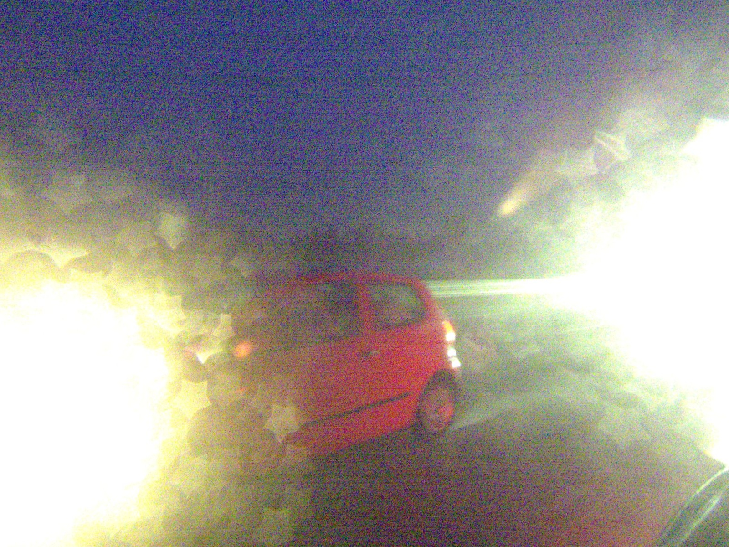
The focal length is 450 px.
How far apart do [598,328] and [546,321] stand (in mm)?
1579

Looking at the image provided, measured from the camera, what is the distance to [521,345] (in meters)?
9.24

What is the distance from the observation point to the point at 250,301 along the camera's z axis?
162 inches

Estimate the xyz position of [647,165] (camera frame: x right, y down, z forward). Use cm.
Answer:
(153, -57, 252)

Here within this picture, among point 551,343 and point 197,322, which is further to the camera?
point 551,343

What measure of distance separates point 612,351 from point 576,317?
660 cm

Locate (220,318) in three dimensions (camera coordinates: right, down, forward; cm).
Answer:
(-129, 39, 398)

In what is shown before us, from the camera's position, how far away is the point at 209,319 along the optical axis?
13.3 ft

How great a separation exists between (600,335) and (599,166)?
9455mm

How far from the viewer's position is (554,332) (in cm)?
1136

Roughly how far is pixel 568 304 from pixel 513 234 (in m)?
21.9

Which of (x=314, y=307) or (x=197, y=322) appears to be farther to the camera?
(x=197, y=322)

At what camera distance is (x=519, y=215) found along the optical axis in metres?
1.25

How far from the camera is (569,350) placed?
872cm

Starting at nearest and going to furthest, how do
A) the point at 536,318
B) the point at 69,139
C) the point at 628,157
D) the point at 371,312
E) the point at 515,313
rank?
the point at 628,157 → the point at 371,312 → the point at 69,139 → the point at 536,318 → the point at 515,313

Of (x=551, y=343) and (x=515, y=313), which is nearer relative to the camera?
(x=551, y=343)

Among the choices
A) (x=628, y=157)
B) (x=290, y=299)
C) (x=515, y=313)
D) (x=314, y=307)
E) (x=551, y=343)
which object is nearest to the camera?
(x=628, y=157)

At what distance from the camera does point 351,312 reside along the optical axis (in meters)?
4.10

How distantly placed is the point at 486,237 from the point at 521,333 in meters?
10.5

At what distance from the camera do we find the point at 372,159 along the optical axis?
2.30 m

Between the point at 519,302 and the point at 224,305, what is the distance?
19.4 metres

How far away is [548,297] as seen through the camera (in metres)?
25.5

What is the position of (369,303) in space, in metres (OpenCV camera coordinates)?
(0.04, 0.25, 3.93)
